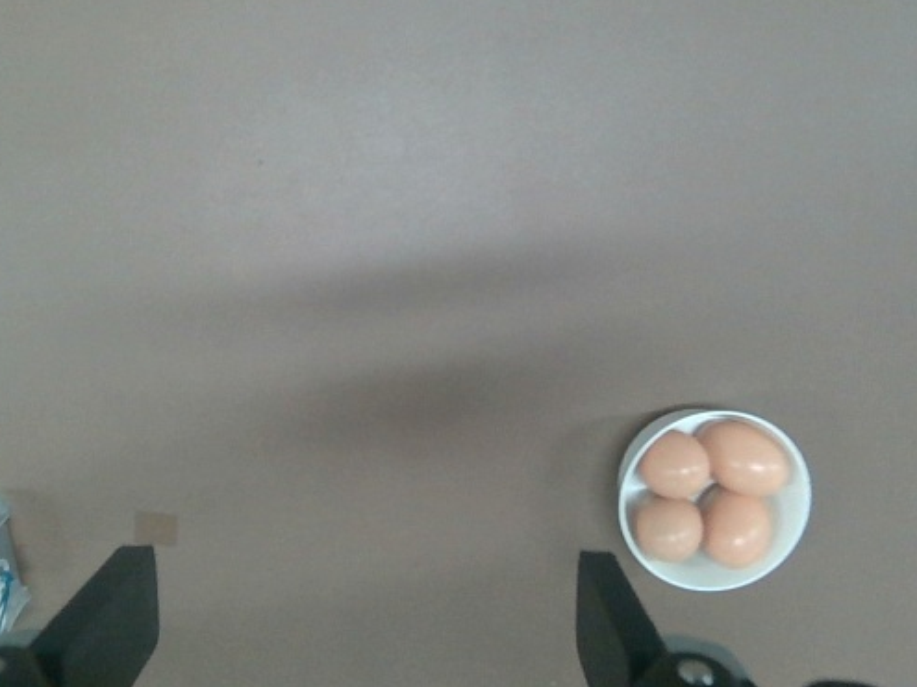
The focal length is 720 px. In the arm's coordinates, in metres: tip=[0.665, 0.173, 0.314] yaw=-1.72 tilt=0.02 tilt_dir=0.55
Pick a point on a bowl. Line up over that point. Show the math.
Bowl: at (699, 573)
Spot straight below the gripper: (405, 347)
Offset right in the picture ≈ 0.186 m
Offset up in the picture ≈ -0.145 m
Picture right, in the arm's axes = (cos(yaw), sin(yaw)) = (cos(-1.72), sin(-1.72)) = (-0.149, -0.989)
Picture up, in the arm's axes = (-sin(yaw), cos(yaw)) = (0.989, -0.149)
Move = offset right × picture right + offset up × picture up = 0.186 × (-0.149, -0.989) + (-0.145) × (0.989, -0.149) = (-0.171, -0.162) m
Target = tip + move = (0.665, 0.173) + (-0.171, -0.162) = (0.494, 0.011) m
Length of the move = √((-0.171)² + (-0.162)²) = 0.236 m
Lined up already (within 0.02 m)? 0.236 ≥ 0.02, so no
